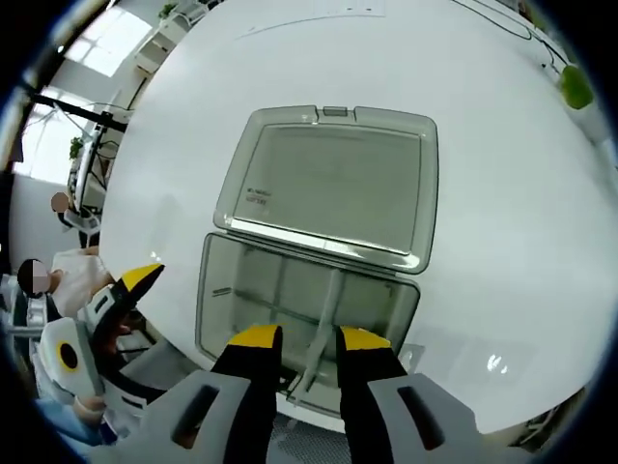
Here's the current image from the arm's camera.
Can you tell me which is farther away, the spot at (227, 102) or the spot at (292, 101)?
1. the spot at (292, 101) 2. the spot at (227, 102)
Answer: 2
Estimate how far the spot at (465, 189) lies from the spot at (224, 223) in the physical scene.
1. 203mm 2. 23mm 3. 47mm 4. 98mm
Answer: 1
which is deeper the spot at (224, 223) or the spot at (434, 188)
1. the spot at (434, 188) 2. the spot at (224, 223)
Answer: 2
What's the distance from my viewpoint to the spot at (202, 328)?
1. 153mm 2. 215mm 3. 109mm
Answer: 1
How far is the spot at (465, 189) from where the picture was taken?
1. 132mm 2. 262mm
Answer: 1
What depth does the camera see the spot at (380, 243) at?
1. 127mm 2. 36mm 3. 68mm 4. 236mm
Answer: 1
